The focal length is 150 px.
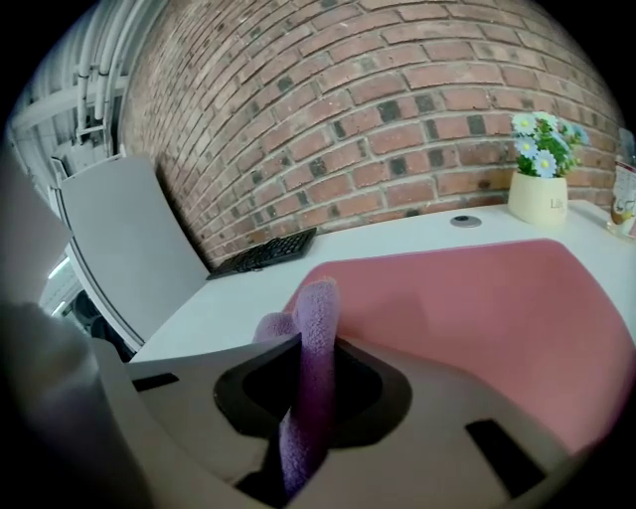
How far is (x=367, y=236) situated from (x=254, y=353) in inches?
11.37

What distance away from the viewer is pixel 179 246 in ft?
1.99

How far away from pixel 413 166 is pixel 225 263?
651 mm

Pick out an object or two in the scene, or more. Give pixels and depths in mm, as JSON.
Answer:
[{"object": "cloth", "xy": [316, 319], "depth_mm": 97}]

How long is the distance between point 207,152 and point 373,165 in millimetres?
562

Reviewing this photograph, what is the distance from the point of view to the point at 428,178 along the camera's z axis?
0.26 meters

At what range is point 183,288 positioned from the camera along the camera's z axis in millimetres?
600

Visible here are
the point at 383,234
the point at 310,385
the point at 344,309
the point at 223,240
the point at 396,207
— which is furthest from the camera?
the point at 223,240

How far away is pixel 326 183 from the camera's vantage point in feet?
1.14

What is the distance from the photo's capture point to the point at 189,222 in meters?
0.68

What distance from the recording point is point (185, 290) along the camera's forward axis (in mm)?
608

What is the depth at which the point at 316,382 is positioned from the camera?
8.2 centimetres

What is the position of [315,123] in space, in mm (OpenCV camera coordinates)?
(-5, -308, 273)

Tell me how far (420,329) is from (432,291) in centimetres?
4.6

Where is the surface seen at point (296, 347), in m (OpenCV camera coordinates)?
(-0.013, 0.057, 0.088)

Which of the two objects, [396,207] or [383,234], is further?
[396,207]

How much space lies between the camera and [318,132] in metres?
0.28

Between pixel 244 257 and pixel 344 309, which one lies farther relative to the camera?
pixel 244 257
